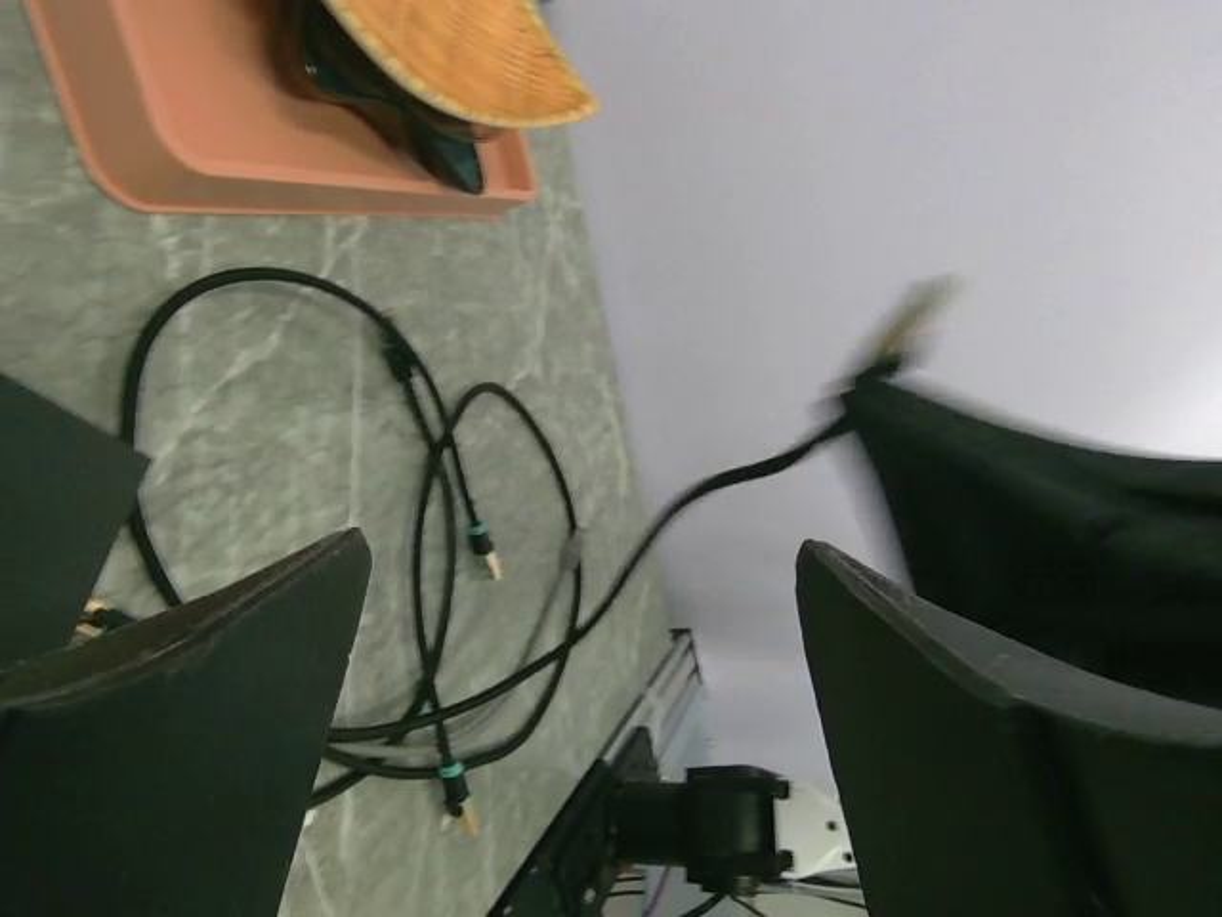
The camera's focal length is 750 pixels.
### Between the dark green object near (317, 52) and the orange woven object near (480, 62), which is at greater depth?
the orange woven object

